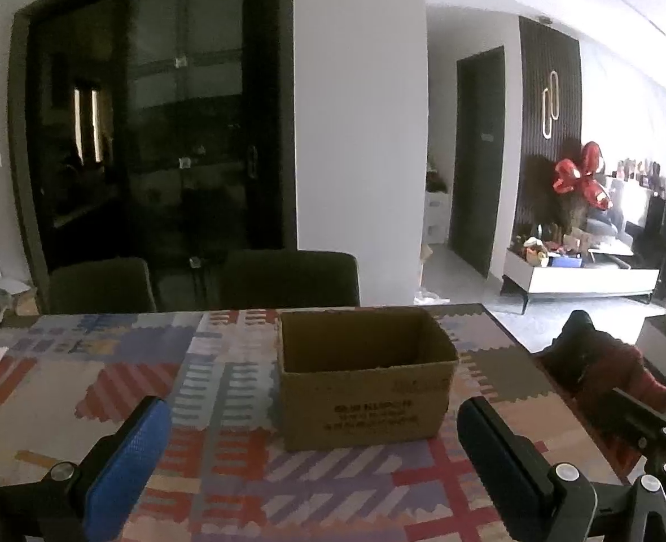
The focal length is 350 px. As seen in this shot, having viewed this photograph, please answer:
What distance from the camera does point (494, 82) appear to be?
8.436 ft

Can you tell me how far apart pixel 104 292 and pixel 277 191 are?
936 mm

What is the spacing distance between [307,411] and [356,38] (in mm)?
1498

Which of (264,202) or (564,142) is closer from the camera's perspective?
(264,202)

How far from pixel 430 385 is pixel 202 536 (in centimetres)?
34.8

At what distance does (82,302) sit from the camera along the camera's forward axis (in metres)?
0.844

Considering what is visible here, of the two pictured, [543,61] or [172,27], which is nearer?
[172,27]

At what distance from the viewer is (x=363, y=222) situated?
161.3cm

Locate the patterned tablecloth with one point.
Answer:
(261,510)

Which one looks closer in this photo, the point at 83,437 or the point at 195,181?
the point at 83,437

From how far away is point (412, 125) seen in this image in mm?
1468

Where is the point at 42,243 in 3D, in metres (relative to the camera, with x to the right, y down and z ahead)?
(-1.665, -0.202, 1.483)

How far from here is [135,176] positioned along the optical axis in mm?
1484

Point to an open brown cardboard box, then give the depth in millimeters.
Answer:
[364,386], 408 millimeters

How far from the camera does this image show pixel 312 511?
1.167 feet

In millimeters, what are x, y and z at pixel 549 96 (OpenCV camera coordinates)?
(1693, -1393, 2073)

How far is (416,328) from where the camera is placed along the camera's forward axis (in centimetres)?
55.7

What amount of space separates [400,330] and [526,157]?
8.089 feet

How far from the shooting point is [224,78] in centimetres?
137.3
